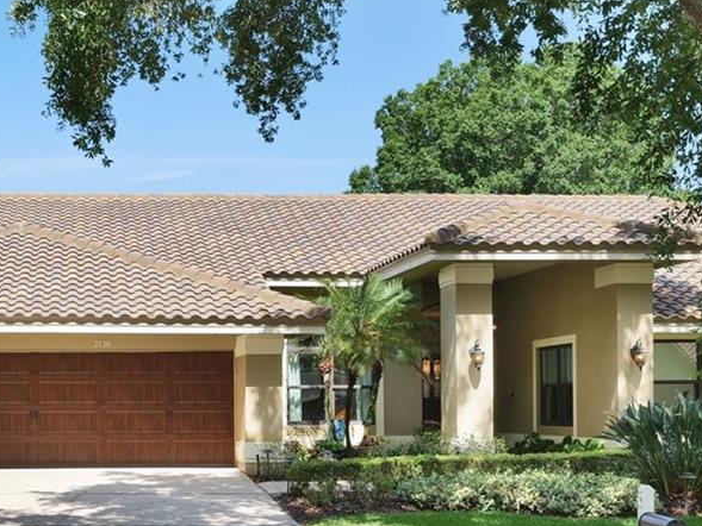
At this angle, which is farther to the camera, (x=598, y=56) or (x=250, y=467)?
(x=250, y=467)

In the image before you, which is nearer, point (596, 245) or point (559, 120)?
point (596, 245)

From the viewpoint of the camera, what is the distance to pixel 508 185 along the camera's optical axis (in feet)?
135

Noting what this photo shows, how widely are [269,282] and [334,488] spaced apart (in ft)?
28.5

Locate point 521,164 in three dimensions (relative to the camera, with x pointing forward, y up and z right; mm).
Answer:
(41943, 3577, 6189)

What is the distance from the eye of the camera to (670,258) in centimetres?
1632

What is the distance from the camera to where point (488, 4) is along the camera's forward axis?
11433 mm

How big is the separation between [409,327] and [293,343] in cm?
324

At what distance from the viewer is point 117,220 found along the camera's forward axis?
26711 millimetres

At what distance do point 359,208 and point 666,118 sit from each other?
18.3m

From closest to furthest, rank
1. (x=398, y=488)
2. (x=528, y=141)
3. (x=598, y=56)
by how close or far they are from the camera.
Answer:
1. (x=598, y=56)
2. (x=398, y=488)
3. (x=528, y=141)

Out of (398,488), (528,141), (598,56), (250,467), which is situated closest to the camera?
(598,56)

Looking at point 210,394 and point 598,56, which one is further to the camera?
point 210,394

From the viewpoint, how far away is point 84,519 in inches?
495

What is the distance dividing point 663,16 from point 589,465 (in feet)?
27.2

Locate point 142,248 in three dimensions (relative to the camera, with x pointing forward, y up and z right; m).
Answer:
(24.61, 0.38, -5.14)

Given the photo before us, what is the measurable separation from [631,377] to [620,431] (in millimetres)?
3584

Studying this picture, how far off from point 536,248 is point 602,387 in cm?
277

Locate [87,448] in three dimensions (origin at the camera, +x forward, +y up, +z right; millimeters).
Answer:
(19102, -3627, -5153)

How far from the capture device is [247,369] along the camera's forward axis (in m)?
18.7

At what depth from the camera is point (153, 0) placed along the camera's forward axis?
8945 millimetres

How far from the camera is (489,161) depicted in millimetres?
41999

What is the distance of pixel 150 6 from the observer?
29.5 feet
